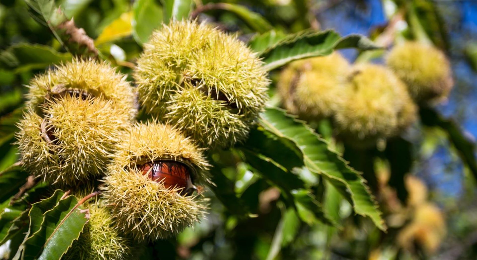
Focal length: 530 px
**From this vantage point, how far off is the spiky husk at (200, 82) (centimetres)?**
Roughly 27.0cm.

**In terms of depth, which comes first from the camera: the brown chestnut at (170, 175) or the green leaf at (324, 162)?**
The brown chestnut is closer to the camera.

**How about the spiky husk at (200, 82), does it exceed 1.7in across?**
Yes

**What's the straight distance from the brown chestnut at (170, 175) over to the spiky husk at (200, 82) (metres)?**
That's roughly 0.050m.

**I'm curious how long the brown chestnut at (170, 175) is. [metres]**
0.029m.

